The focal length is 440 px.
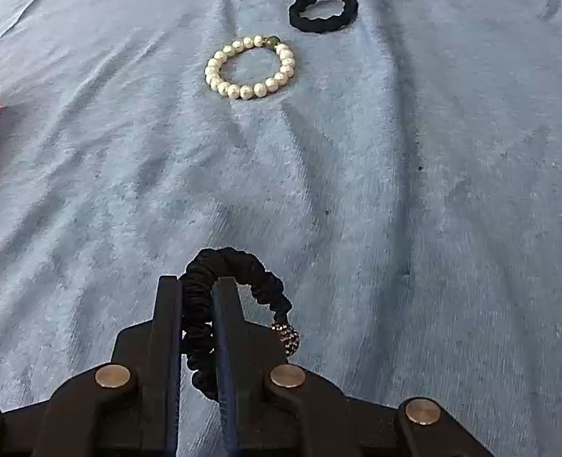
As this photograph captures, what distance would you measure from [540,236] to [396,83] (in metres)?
0.13

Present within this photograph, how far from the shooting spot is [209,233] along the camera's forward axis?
0.754ft

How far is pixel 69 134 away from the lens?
0.30 metres

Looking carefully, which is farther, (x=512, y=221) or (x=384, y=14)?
(x=384, y=14)

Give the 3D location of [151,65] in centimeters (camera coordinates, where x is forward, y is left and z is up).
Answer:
(33.6, 10.5, 13.5)

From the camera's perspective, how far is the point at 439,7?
12.11 inches

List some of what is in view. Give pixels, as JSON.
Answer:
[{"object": "dark scrunchie-style hair tie", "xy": [241, 275]}]

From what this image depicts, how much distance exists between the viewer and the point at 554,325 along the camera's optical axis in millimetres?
168

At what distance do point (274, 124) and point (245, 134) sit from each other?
0.02 meters

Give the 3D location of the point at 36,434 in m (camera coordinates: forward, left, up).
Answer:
(0.064, 0.041, -0.039)

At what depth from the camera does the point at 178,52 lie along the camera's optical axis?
13.32 inches

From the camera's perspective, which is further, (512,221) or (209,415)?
(512,221)

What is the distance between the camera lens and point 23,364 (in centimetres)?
19.9

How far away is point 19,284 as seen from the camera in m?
0.23

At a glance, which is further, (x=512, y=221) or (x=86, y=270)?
(x=86, y=270)

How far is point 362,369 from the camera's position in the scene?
177 mm

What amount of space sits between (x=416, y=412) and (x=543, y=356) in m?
0.13

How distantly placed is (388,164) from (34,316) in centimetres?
21.3
